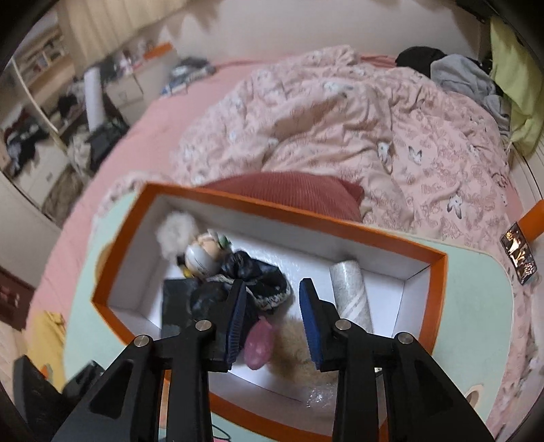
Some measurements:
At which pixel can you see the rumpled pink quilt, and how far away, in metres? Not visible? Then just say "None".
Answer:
374,129, 0.40 metres
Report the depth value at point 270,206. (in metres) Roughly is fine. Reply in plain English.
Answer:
The depth of point 270,206 is 0.13 metres.
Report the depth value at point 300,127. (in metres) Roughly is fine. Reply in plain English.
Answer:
From where the picture was taken, point 300,127 is about 0.41 metres away.
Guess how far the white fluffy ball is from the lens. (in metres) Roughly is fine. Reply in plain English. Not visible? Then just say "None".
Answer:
The distance from the camera to the white fluffy ball is 0.18 metres.
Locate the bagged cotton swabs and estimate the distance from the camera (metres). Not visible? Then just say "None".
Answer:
None
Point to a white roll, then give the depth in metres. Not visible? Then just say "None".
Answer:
350,289, 0.14 metres
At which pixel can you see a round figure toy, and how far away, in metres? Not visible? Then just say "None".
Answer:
204,260, 0.16 metres
